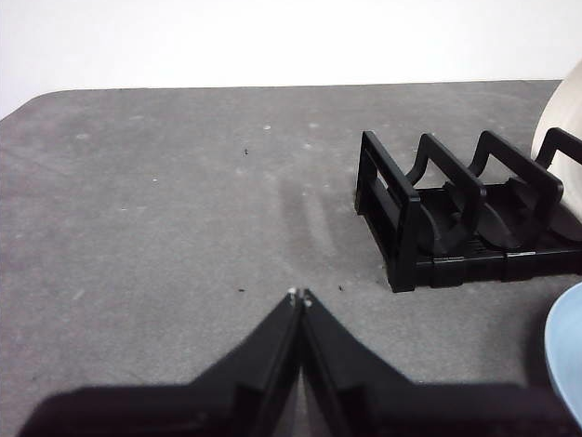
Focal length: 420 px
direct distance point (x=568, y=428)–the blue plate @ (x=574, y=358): 9.6 inches
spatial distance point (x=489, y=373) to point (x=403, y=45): 25.6 inches
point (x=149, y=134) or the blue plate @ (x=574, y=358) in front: the blue plate @ (x=574, y=358)
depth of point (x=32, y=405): 9.2 inches
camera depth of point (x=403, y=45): 29.7 inches
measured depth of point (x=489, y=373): 9.8 inches
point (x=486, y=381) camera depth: 9.6 inches
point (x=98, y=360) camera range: 10.2 inches
